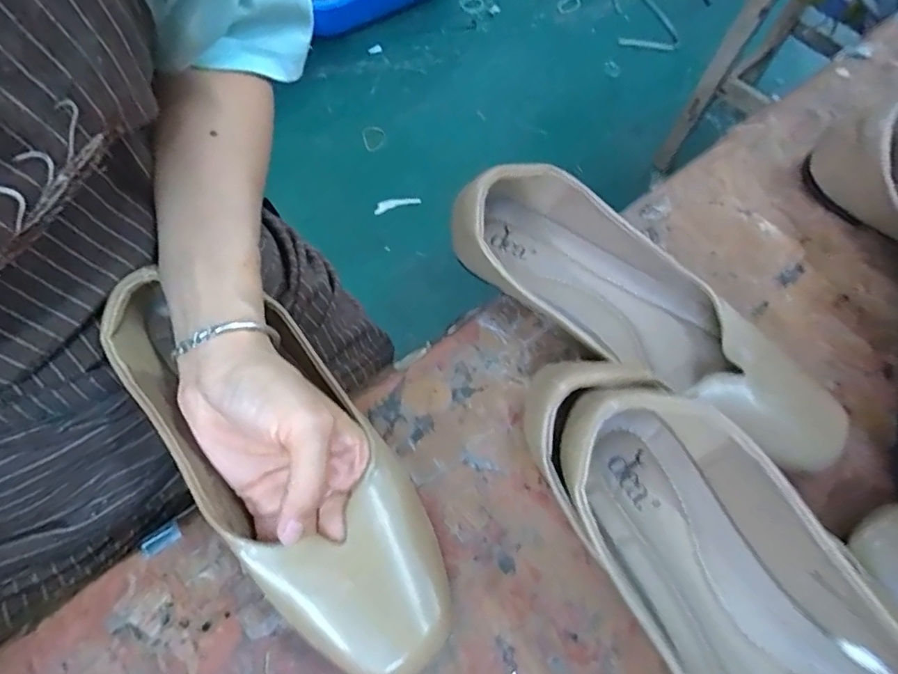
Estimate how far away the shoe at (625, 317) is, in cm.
31.8
